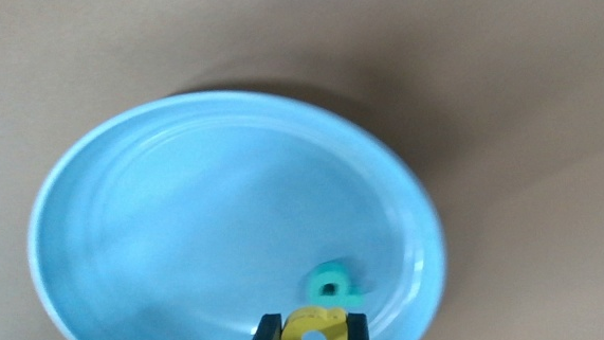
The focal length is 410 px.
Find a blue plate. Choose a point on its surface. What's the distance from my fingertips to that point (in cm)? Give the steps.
Where the fingertips would meet: pixel (312, 337), depth ~ 16.4 cm
Blue plate: pixel (190, 219), depth ~ 20.5 cm
Ahead = object depth - fingertip depth = 20.5 - 16.4 = 4.1 cm
Right of the fingertips ~ -6.4 cm
Down from the fingertips ~ -4.4 cm
Distance = sqrt(ahead**2 + right**2 + down**2) = sqrt(4.1**2 + (-6.4)**2 + (-4.4)**2) = 8.8 cm
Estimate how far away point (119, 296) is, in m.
0.22
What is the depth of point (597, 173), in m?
0.21
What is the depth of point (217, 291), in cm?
22.6
